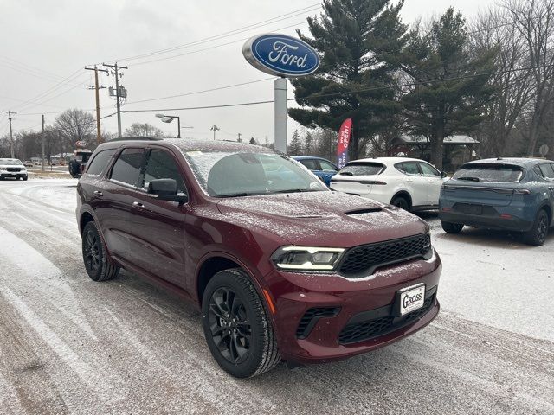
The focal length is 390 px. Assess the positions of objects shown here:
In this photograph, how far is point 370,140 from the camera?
4134cm

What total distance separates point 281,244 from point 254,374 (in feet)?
3.01

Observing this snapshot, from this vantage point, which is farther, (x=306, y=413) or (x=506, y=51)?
(x=506, y=51)

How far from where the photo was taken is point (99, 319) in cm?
371

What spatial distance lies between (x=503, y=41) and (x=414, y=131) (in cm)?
893

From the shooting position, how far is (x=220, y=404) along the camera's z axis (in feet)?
8.06

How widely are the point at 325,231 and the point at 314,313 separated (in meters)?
0.51

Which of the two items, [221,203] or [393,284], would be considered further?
[221,203]

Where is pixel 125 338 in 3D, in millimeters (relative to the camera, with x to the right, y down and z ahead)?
(-1275, 1107, 3314)

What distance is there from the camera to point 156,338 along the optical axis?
332 centimetres

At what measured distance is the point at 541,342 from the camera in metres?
3.31

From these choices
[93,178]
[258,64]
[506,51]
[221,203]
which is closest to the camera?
[221,203]

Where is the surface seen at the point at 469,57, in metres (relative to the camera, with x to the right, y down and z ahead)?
(14.06, -10.96, 28.66)

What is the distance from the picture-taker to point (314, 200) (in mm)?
3232

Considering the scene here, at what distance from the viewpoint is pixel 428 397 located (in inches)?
100

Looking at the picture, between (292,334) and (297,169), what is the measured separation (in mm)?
2120

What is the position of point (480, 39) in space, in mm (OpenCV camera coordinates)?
(15356, -12682, 29578)

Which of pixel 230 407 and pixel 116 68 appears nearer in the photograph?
pixel 230 407

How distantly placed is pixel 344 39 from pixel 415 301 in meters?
27.9

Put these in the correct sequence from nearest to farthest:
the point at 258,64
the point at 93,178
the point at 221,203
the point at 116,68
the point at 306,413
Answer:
the point at 306,413 < the point at 221,203 < the point at 93,178 < the point at 258,64 < the point at 116,68

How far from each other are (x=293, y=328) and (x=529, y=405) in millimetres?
1578

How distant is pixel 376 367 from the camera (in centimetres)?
290

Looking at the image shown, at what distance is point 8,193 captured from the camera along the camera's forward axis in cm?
1678
